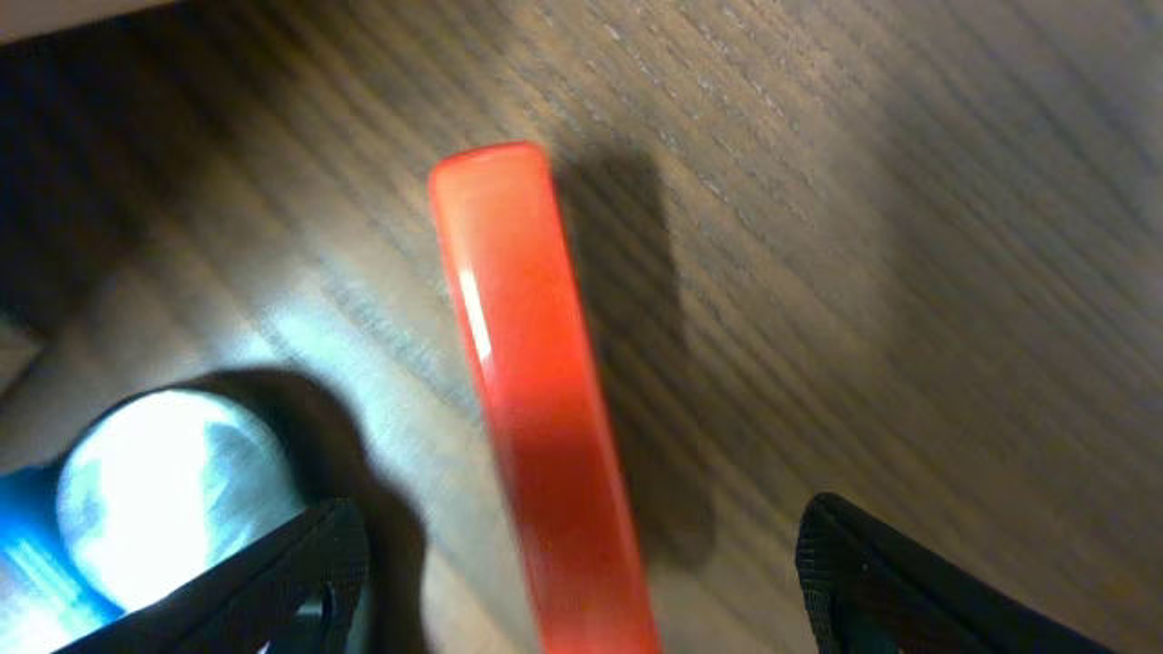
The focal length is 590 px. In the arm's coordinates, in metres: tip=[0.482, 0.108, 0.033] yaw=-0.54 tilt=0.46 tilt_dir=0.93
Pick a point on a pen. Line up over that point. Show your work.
Pen: at (536, 436)
Going straight down, the gripper lands at: (573, 528)
Offset right in the picture ~ -0.006 m
Offset up in the picture ~ 0.016 m
Picture right, in the arm's axes = (cos(yaw), sin(yaw)) = (cos(-0.54), sin(-0.54)) = (0.858, -0.514)
Picture up, in the arm's axes = (-sin(yaw), cos(yaw)) = (0.514, 0.858)
Move = offset right * picture right + offset up * picture up = -0.006 * (0.858, -0.514) + 0.016 * (0.514, 0.858) = (0.003, 0.017) m
Target = tip + move = (0.482, 0.108) + (0.003, 0.017) = (0.485, 0.125) m
Distance to move = sqrt(0.003**2 + 0.017**2) = 0.017 m
Lined up already (within 0.02 m)? 0.017 < 0.02, so yes
